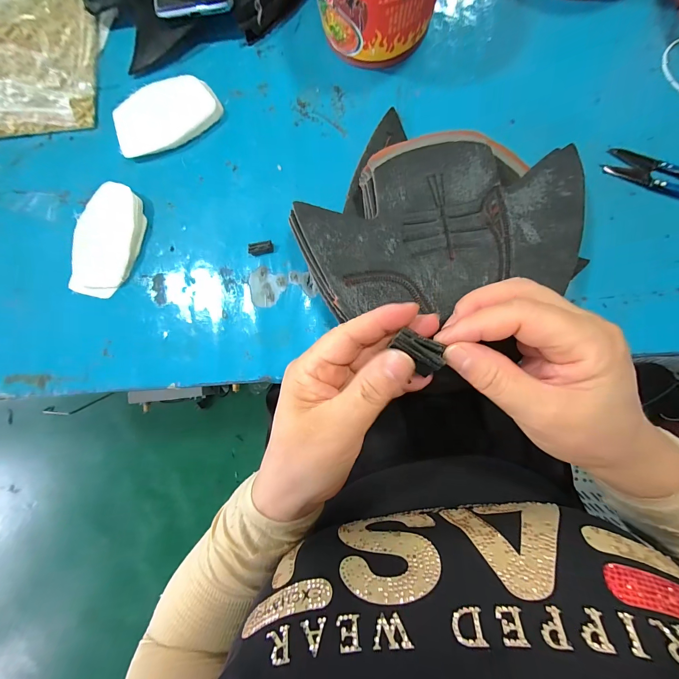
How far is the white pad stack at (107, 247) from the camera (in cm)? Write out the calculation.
Edge pixels: (123, 184), (89, 296)
Physical size: about 10.7 cm
Apparent size = sqrt((123 - 89)^2 + (296 - 184)^2) = 117 px
Focal length: about 320 px
Depth = focal length * physical size / apparent size = 320 * 10.7 / 117 = 29.3 cm
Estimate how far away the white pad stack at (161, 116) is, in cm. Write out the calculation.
Edge pixels: (115, 130), (219, 100)
Physical size: about 10.0 cm
Apparent size = sqrt((219 - 115)^2 + (130 - 100)^2) = 108 px
Depth = focal length * physical size / apparent size = 320 * 10.0 / 108 = 29.6 cm
